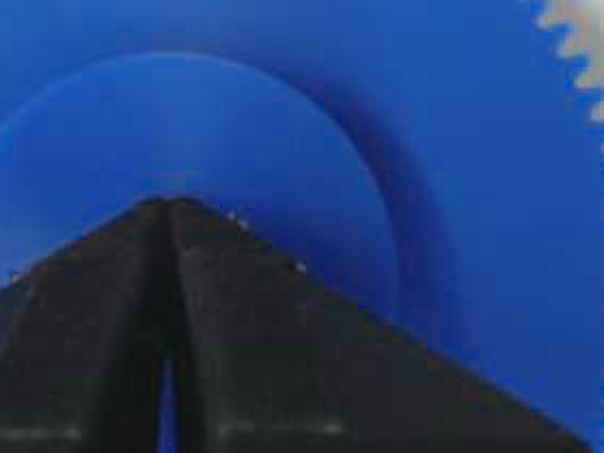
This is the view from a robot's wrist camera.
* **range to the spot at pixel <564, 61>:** 17.3 centimeters.
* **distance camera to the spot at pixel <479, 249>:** 17.2 centimeters.
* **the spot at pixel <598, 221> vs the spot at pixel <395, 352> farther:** The spot at pixel <598, 221>.
